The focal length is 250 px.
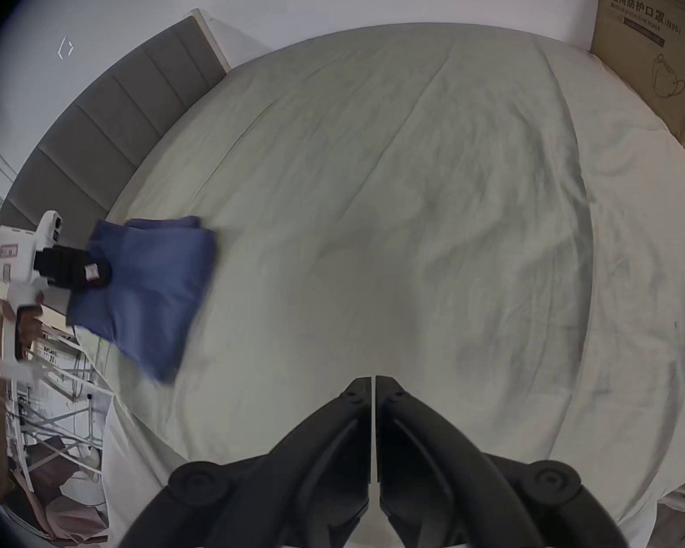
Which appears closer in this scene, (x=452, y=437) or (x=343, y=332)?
(x=452, y=437)

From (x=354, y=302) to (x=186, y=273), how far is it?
0.642 feet

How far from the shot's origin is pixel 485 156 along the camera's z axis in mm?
209

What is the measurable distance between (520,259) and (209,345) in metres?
0.28

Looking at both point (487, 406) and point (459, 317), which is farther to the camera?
point (459, 317)

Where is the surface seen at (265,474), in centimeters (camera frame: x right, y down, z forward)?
(-2.1, 4.9, 4.8)

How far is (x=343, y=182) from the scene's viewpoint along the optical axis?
243mm

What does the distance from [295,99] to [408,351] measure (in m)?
0.44

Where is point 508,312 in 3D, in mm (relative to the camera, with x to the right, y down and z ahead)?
(116, 27, 149)

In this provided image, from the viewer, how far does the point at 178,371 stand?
0.21 meters

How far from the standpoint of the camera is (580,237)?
14.7cm

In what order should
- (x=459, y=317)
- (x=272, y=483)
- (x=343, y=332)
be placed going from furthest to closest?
(x=343, y=332) > (x=459, y=317) > (x=272, y=483)

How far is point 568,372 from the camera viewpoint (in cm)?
11.6

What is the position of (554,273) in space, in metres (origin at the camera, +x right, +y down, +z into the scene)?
(0.163, -0.001, 0.146)

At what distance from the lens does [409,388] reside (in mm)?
151

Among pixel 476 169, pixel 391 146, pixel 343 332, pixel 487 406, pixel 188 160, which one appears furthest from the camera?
pixel 188 160

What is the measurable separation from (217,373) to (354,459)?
17.3 centimetres

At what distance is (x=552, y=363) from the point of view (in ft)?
0.40

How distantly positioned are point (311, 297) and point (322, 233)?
0.199ft

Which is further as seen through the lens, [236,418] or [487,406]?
[236,418]

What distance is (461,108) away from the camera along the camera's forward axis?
25.2cm

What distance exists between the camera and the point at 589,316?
0.404 feet

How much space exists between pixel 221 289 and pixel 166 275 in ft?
0.33
